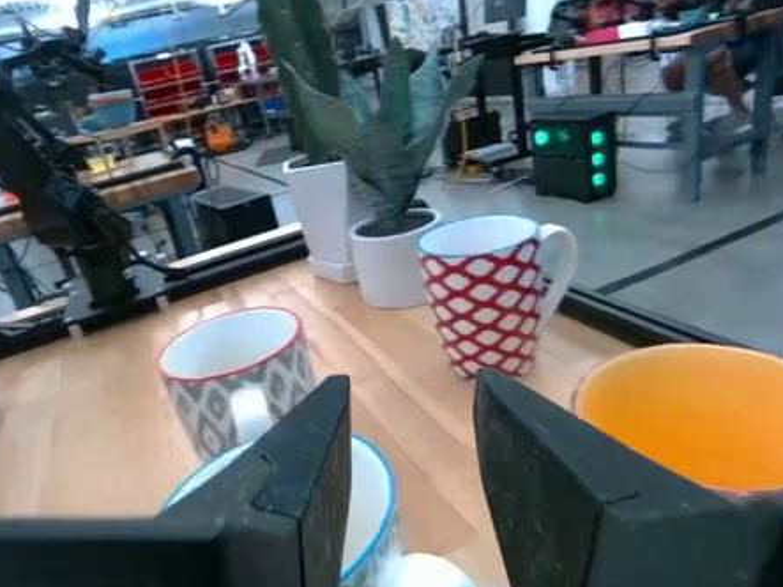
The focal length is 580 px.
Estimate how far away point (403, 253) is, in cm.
54.7
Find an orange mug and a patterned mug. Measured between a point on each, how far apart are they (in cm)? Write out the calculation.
Orange mug: at (727, 412), depth ≈ 22.2 cm
Patterned mug: at (235, 386), depth ≈ 29.3 cm
Difference across the image ≈ 20.4 cm
Depth difference = 29.3 − 22.2 = 7.1 cm
Distance = √(difference across the image² + depth difference²) = √(20.4² + 7.1²) = 21.6 cm
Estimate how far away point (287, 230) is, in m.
0.816
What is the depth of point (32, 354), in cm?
67.1
